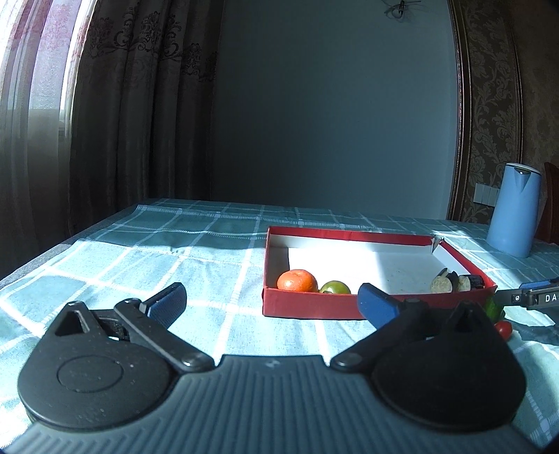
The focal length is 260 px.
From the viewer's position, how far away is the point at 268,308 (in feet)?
0.800

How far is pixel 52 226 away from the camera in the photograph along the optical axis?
55.9cm

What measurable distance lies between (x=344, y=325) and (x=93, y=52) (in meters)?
1.048

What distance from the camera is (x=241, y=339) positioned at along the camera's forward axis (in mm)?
212

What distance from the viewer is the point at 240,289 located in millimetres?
293

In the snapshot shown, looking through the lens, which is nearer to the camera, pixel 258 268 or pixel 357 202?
pixel 258 268

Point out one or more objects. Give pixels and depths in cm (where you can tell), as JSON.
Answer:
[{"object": "red tomato", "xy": [503, 328]}, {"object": "red tray", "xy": [314, 309], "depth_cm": 24.2}]

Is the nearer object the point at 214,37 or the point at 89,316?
the point at 89,316

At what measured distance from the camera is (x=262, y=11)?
1.087m

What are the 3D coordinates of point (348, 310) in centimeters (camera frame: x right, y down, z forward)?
(7.5, 8.8, 24.2)

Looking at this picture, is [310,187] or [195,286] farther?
[310,187]

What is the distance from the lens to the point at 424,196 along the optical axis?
3.594 ft

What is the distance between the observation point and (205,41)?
109.3cm

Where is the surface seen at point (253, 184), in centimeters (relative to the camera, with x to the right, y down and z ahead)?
(-10.4, -19.7, 134.1)

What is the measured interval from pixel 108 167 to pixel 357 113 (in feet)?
3.547

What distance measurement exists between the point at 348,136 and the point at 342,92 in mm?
223

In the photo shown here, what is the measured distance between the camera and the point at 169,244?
39.1 cm

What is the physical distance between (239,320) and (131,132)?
78.6 cm
